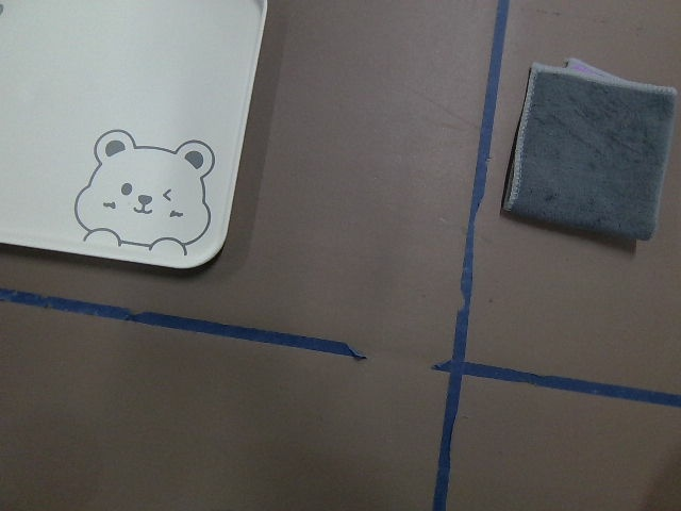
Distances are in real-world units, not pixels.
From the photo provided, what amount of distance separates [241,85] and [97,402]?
28.7 centimetres

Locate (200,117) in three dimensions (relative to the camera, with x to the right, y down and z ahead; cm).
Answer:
(-12.2, -11.7, 42.4)

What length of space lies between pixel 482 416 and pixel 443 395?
0.114ft

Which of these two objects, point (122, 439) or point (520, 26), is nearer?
point (122, 439)

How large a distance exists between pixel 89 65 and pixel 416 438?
0.420 m

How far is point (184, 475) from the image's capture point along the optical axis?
0.380 metres

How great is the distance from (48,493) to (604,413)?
17.32 inches

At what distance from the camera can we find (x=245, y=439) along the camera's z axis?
38.5 centimetres

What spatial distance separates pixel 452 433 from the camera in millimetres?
388

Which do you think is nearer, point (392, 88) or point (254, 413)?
point (254, 413)

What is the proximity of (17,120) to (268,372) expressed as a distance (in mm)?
305

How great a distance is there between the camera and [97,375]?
1.282 feet

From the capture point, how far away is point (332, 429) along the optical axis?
0.387 m

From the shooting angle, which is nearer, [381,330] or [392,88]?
[381,330]

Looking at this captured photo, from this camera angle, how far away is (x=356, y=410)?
1.279 ft

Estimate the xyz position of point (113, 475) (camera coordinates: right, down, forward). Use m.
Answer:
(-0.177, 0.171, 0.380)

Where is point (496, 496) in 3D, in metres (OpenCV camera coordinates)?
(0.120, 0.188, 0.381)

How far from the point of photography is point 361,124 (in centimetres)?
42.6

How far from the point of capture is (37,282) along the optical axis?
1.316 ft

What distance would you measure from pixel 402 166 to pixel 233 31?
193 mm

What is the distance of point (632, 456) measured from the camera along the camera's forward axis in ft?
1.269
